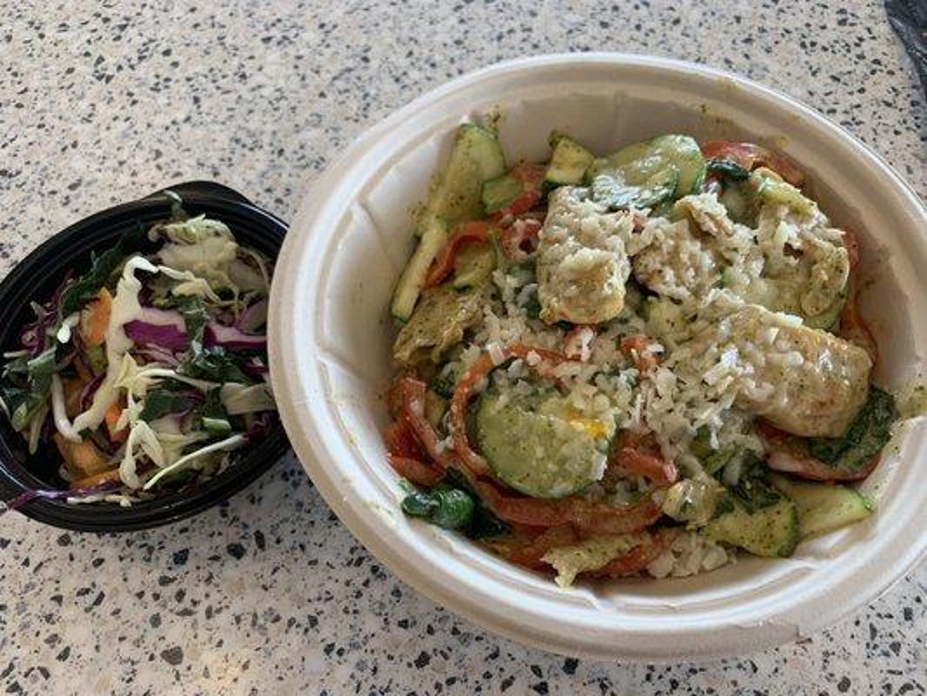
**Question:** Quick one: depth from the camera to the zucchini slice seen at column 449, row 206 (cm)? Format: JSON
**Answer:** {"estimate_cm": 44.1}

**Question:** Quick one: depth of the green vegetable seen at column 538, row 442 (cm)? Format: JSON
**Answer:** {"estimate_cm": 38.0}

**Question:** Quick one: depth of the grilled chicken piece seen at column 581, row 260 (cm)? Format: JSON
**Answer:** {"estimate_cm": 38.9}

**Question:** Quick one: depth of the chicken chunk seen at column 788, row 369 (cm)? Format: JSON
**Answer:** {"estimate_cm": 38.3}

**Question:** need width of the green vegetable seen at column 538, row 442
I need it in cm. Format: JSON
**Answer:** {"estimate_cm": 4.0}

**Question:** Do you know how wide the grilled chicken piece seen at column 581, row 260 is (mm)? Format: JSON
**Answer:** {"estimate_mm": 27}

